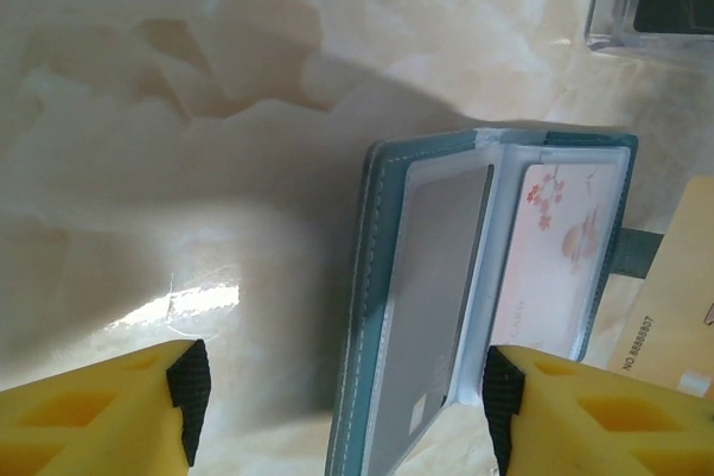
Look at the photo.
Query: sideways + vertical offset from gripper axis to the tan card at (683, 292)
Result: right by 123 millimetres, down by 34 millimetres
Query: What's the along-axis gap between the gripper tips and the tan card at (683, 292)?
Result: approx. 67 millimetres
